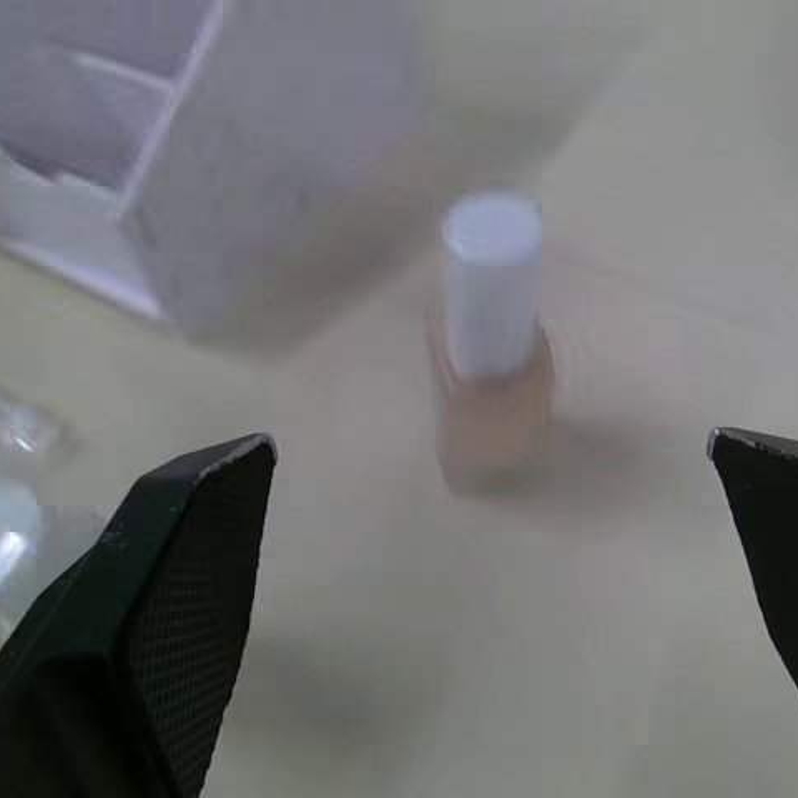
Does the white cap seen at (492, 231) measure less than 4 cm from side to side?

Yep.

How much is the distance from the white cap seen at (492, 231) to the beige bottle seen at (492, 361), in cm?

I'd say 3.9 cm.

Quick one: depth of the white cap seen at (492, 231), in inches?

5.7 in, roughly.

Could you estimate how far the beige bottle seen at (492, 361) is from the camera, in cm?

Depth: 17.3 cm.

